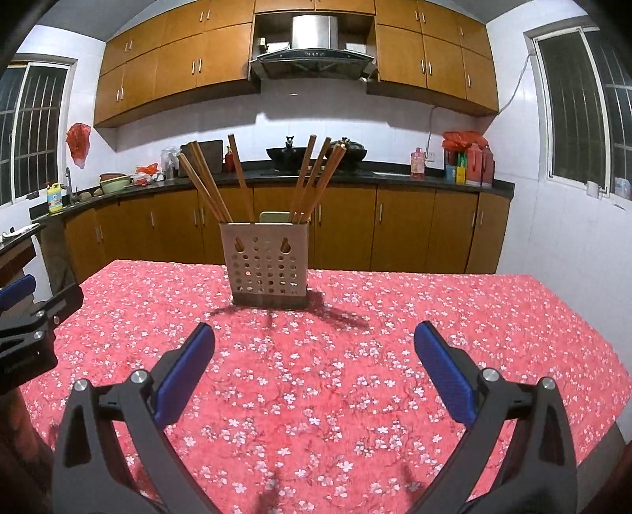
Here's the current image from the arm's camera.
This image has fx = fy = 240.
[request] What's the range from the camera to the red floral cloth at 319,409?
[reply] The red floral cloth at 319,409 has a depth from the camera of 21.4 cm.
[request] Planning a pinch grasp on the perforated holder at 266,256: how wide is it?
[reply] The real width of the perforated holder at 266,256 is roughly 12.7 cm.
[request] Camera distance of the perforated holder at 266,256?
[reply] The perforated holder at 266,256 lies at roughly 35.3 cm from the camera.
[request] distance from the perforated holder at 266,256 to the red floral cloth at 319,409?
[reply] Measured in 3D, the distance from the perforated holder at 266,256 to the red floral cloth at 319,409 is 22.4 cm.
